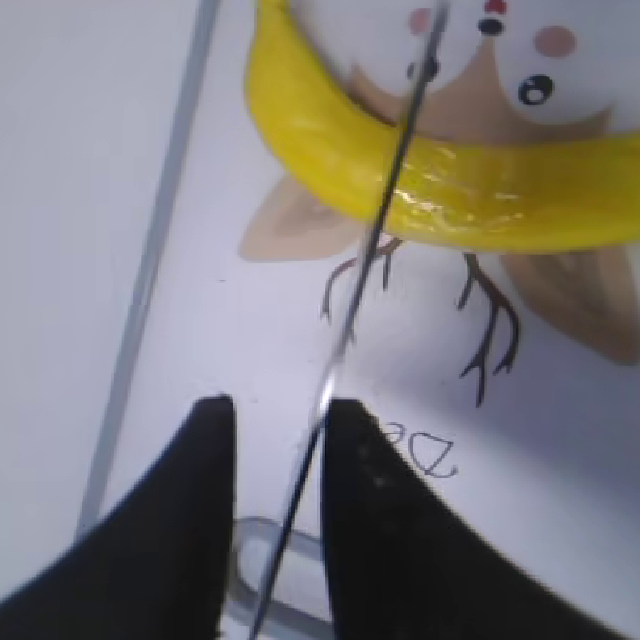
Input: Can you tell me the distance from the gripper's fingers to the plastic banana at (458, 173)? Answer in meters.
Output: 0.136 metres
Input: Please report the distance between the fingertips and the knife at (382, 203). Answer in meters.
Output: 0.131 metres
